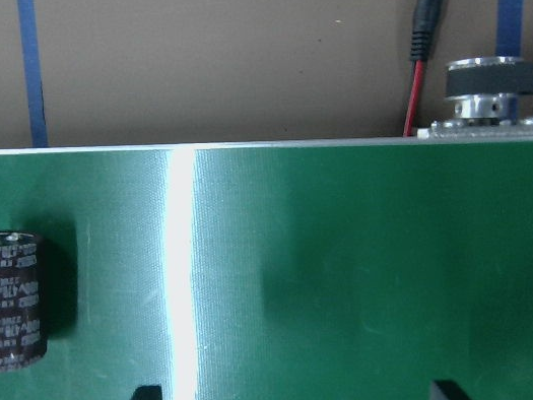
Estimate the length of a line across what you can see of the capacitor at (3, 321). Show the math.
Physical size: about 5.6 cm
Opposite edges: (0, 232), (6, 370)
Size in pixels = sqrt((6 - 0)^2 + (370 - 232)^2) = 138 px
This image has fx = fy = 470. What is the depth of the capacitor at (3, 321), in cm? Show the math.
Depth = focal length * physical size / size in pixels = 470 * 5.6 / 138 = 19.1 cm
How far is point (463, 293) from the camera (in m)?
0.162
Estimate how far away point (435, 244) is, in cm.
16.1
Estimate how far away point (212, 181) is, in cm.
17.7
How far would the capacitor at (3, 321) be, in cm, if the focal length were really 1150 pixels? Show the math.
Depth = focal length * physical size / size in pixels = 1150 * 5.6 / 138 = 46.7 cm
